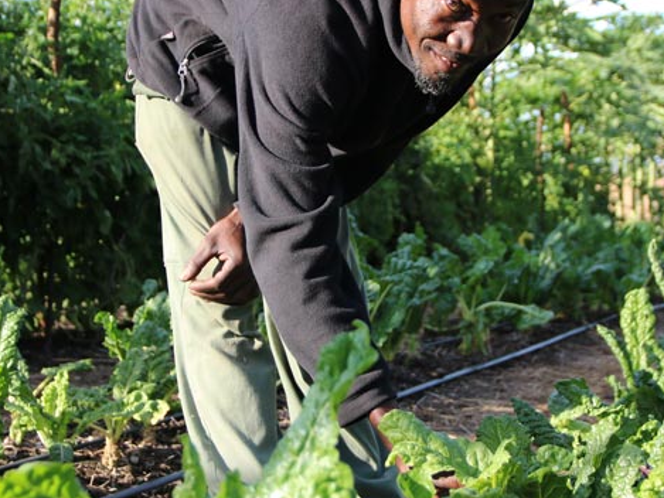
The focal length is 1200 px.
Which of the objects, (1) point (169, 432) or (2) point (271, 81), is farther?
(1) point (169, 432)

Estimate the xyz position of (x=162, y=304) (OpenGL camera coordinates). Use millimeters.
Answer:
(-534, -176, -3783)

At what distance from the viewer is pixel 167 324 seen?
371 cm

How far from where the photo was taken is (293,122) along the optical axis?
204cm

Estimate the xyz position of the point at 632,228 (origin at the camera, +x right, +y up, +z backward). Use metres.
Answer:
(2.14, 0.15, -8.59)

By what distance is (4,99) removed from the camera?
15.4 ft

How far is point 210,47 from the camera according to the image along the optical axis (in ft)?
7.86

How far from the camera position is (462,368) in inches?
200

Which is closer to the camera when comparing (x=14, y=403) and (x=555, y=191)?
(x=14, y=403)

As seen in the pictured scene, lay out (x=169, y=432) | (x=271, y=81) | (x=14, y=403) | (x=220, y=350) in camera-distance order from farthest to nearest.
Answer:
(x=169, y=432) > (x=14, y=403) > (x=220, y=350) > (x=271, y=81)

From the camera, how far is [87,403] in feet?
10.9

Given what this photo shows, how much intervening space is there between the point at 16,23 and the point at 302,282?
3887mm

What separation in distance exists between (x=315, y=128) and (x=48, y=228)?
3.09 m

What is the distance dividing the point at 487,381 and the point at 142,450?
178cm

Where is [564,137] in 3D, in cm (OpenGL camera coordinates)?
(199, 95, -1031)

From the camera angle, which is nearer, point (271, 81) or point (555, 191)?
point (271, 81)

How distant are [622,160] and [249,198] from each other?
9.51 metres

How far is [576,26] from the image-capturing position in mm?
9898

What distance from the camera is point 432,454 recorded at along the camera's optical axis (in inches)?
82.6

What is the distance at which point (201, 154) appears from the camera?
2.53m

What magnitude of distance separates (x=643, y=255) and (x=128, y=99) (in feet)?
11.9

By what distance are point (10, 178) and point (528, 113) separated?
20.1 feet

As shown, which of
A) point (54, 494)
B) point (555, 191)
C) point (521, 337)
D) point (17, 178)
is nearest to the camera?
point (54, 494)
